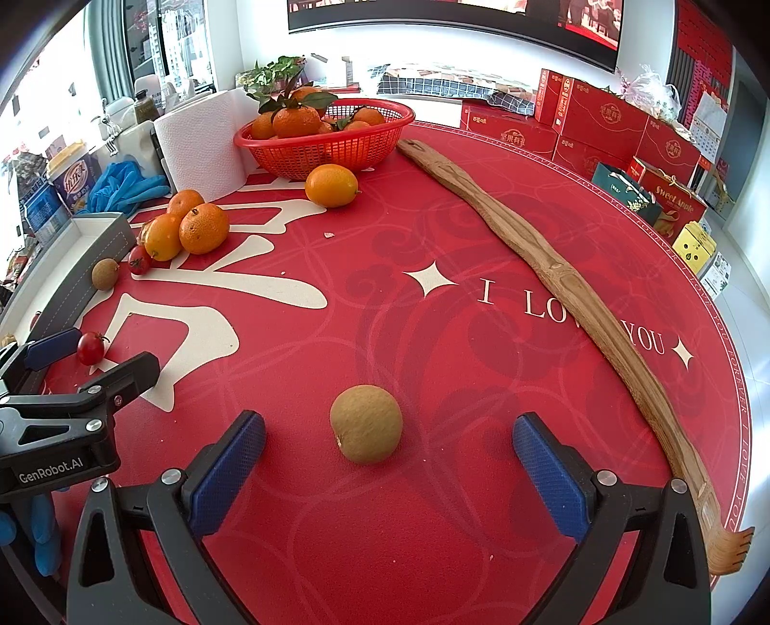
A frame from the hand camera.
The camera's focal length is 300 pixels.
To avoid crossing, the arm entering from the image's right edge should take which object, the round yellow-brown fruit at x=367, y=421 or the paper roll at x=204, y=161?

The round yellow-brown fruit.

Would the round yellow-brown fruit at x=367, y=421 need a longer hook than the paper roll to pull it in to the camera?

No.

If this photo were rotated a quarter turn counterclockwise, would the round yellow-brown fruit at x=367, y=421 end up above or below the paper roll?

Above.

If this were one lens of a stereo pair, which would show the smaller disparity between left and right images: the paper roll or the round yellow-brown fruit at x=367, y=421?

The paper roll.

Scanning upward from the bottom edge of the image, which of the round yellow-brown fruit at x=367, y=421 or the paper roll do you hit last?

The paper roll.

